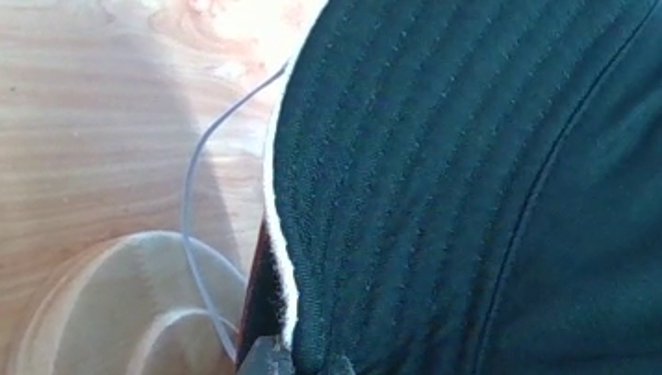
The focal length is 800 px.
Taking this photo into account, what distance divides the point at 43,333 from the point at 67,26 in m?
0.12

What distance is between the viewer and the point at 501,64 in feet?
0.66

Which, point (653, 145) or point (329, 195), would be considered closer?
point (329, 195)

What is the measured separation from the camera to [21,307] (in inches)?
10.00

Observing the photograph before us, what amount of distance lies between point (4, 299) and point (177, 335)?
69 mm

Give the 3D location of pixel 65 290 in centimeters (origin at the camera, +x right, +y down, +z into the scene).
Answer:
(-9.2, 3.6, 27.2)

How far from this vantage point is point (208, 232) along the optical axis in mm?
364

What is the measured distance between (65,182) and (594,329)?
0.19 meters

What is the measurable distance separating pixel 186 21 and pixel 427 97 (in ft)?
0.76

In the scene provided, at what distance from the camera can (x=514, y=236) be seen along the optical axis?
205 millimetres

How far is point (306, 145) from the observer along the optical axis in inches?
6.90

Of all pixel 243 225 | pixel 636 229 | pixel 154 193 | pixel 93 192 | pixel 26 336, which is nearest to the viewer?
pixel 636 229

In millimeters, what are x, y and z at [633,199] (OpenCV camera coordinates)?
(78, 3, 210)

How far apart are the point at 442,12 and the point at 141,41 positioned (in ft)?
0.65

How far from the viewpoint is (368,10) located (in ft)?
0.60

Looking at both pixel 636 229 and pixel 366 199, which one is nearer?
pixel 366 199

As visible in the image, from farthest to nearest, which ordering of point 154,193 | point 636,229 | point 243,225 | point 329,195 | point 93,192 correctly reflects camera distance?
point 243,225 → point 154,193 → point 93,192 → point 636,229 → point 329,195

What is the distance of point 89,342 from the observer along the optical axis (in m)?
0.26

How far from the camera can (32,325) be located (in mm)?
256

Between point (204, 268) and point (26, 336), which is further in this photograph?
point (204, 268)

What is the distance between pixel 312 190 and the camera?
175mm

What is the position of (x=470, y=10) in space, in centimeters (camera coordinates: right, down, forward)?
(3.3, -4.2, 19.6)

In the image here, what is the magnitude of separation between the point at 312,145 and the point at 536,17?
0.07 meters
